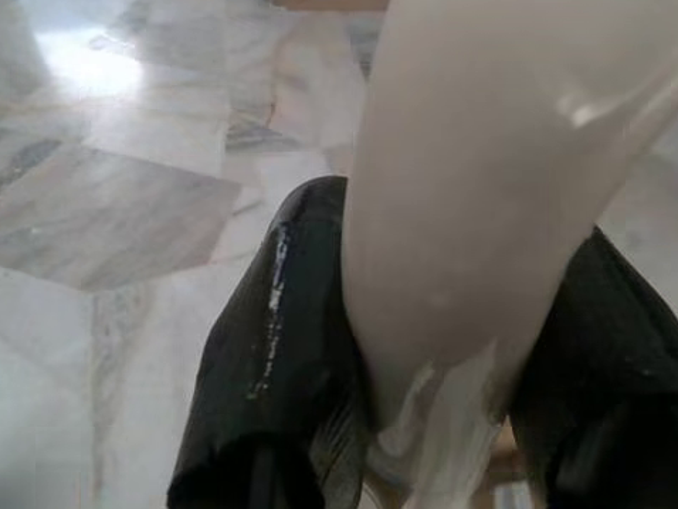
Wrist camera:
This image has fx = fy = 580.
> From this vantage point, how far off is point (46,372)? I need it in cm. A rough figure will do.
88
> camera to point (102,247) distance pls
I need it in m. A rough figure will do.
1.02
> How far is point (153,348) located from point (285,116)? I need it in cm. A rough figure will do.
58
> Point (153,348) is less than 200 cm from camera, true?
yes
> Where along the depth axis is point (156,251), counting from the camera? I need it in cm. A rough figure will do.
101
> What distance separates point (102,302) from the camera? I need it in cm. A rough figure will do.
95
